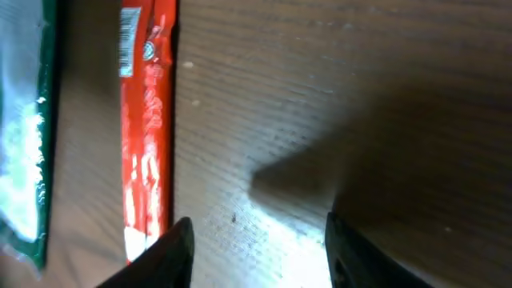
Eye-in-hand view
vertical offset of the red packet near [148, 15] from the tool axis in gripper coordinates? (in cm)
7.5 cm up
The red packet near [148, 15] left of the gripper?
yes
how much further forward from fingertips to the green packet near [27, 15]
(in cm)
9.7 cm
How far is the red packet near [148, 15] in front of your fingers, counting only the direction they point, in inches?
2.4 in
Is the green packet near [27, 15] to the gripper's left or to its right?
left
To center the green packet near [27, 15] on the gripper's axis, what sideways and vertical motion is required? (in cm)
13.4 cm to the left, 7.6 cm up
